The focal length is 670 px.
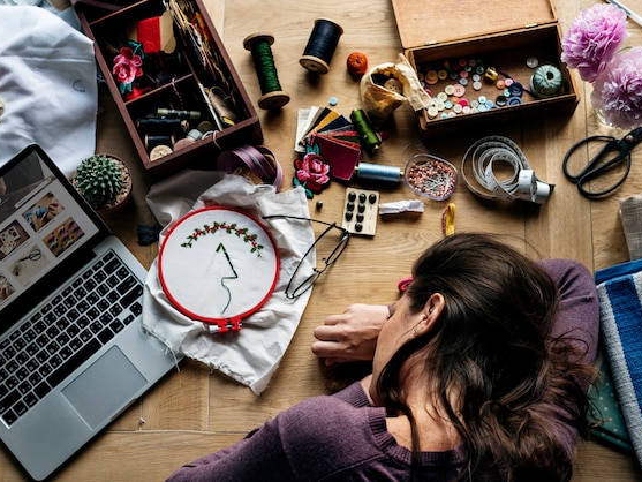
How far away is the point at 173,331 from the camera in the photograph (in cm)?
134

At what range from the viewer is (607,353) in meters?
1.31

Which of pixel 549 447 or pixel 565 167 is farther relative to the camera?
pixel 565 167

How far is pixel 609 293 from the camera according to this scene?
4.35 feet

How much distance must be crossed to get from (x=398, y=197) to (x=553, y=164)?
1.13 ft

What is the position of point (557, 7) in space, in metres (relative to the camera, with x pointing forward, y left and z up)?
(1.50, -0.53, 0.53)

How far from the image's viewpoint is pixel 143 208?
1.45 metres

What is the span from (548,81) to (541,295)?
1.75 feet

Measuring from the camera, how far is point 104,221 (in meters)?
1.40

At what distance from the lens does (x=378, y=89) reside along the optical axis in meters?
1.40

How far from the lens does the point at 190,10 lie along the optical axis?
1408 millimetres

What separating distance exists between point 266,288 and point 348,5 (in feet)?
2.22

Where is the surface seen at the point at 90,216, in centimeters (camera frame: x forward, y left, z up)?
(131, 45, 5)

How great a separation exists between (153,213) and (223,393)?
0.41m

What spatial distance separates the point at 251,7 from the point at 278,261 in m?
0.59

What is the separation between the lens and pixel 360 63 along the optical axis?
4.83 feet

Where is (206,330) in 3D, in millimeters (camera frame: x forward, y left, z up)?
(1359, 233, -182)

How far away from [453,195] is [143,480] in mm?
872

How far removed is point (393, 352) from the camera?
1.08 meters

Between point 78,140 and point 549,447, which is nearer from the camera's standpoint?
point 549,447
